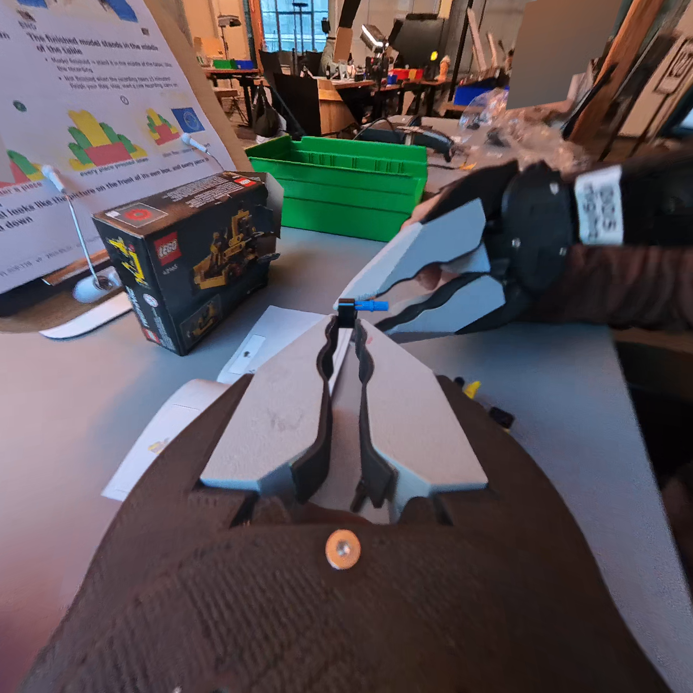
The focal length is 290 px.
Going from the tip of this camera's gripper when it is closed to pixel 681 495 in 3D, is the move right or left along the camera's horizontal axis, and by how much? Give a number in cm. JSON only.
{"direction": "right", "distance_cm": 28.2}

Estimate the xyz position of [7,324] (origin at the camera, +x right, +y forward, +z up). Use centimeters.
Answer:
(-23.4, 20.1, 1.5)

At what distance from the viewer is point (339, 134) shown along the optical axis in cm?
294.3

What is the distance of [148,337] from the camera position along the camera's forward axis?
275 millimetres

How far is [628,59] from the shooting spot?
2.41 meters

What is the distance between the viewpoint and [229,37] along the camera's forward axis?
4.91m

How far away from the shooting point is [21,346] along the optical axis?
0.28 m

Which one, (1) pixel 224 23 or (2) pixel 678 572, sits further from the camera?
(1) pixel 224 23

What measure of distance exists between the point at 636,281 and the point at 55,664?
421 millimetres

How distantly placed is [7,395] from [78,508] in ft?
0.46

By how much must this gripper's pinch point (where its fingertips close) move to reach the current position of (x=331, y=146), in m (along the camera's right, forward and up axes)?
(-0.029, 0.424, 0.382)

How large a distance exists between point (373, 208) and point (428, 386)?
1.359 ft

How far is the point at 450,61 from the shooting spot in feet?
15.68

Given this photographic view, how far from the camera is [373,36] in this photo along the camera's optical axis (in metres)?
3.12

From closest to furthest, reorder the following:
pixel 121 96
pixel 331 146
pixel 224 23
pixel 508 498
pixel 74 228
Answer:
pixel 508 498 → pixel 74 228 → pixel 121 96 → pixel 331 146 → pixel 224 23

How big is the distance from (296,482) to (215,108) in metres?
0.46

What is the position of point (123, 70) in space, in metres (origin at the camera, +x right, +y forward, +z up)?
(-0.212, 0.276, 0.262)

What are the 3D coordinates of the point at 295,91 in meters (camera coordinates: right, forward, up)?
(-0.418, 2.363, 2.070)

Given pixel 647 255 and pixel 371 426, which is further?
pixel 647 255

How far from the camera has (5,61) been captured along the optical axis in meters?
0.21

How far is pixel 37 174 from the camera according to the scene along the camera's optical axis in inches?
8.67

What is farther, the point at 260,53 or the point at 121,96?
the point at 260,53

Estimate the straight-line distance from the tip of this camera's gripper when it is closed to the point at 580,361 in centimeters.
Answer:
27.1

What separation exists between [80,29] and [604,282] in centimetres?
52.8

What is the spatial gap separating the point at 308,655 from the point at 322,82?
365.0 cm

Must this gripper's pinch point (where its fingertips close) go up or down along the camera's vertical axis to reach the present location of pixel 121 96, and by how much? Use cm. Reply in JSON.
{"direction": "up", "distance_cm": 21.9}

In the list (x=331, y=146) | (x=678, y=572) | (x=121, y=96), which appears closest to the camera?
(x=678, y=572)
